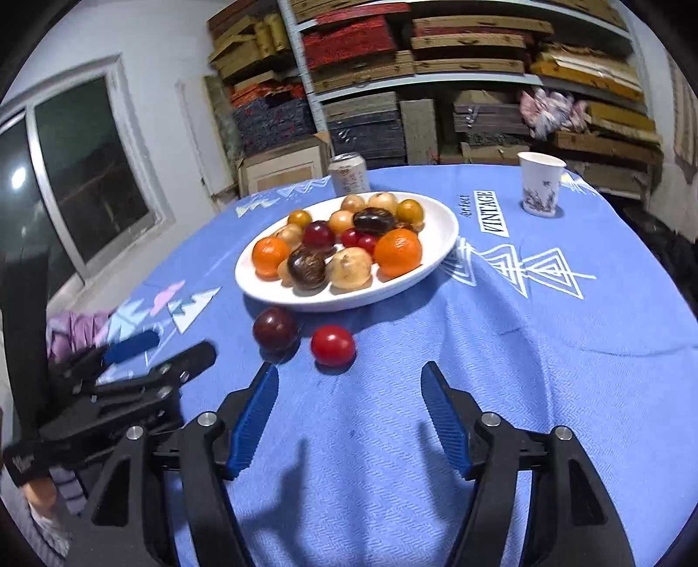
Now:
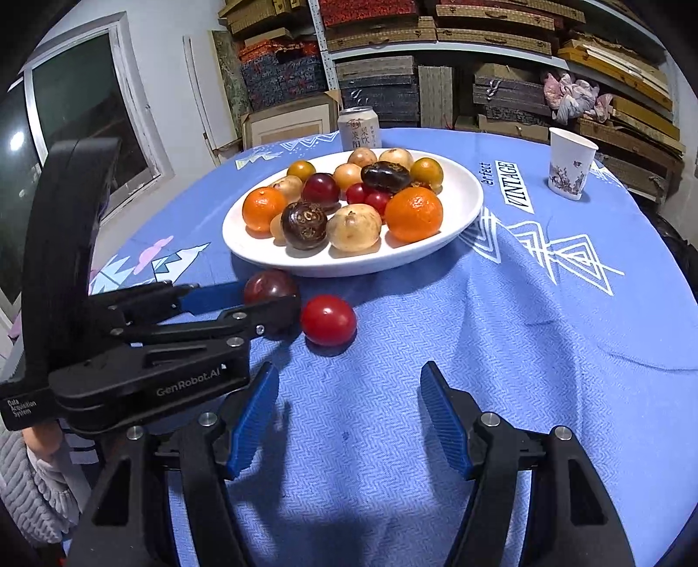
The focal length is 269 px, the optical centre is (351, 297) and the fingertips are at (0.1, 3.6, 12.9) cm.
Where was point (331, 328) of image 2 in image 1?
[335, 351]
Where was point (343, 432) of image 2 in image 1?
[350, 430]
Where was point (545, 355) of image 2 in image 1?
[517, 357]
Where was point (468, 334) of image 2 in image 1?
[448, 347]
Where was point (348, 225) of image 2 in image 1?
[343, 267]
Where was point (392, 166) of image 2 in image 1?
[378, 211]
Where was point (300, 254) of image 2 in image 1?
[306, 293]
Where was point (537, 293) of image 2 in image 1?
[506, 306]
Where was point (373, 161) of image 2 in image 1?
[362, 207]
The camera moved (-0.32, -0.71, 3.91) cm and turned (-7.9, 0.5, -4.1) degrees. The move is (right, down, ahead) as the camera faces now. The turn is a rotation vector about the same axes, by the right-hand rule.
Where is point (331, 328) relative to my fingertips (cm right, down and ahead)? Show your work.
In image 1: (335, 351)
Lens distortion: small
Without the rotation = (335, 351) rotated by (7.9, -0.5, 4.1) degrees = (330, 312)
Parallax in y = 312 - 328 = -16 px
Pixels from centre = 312 - 297 = 15 px
Depth = (focal length * move down - pixels from centre * move ahead) / parallax = (269 * (-0.71) - 15 * 3.91) / (-16) = (-190.99 - 58.65) / (-16) = -249.64 / (-16) = 15.6 cm
Right of the camera = (x - centre x) * depth / focal length = (331 - 351) * 15.6 / 269 = -1.2 cm
Down from the camera = (y - centre y) * depth / focal length = (328 - 297) * 15.6 / 269 = 1.8 cm
From the fingertips = (right, down, depth) - fingertips = (-1.2, 1.8, 15.6) - (0.1, 3.6, 12.9) = (-1.3, -1.8, 2.7) cm
Between the fingers? no
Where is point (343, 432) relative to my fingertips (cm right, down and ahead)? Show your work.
In image 1: (350, 430)
Lens distortion: small
Without the rotation = (350, 430) rotated by (7.9, -0.5, 4.1) degrees = (340, 386)
Parallax in y = 386 - 432 = -46 px
Pixels from centre = 386 - 297 = 89 px
Depth = (focal length * move down - pixels from centre * move ahead) / parallax = (269 * (-0.71) - 89 * 3.91) / (-46) = (-190.99 - 347.99) / (-46) = -538.98 / (-46) = 11.7 cm
Right of the camera ~ -0.3 cm
Down from the camera ~ 6.4 cm
From the fingertips = (right, down, depth) - fingertips = (-0.3, 6.4, 11.7) - (0.1, 3.6, 12.9) = (-0.4, 2.8, -1.2) cm
Between the fingers? no
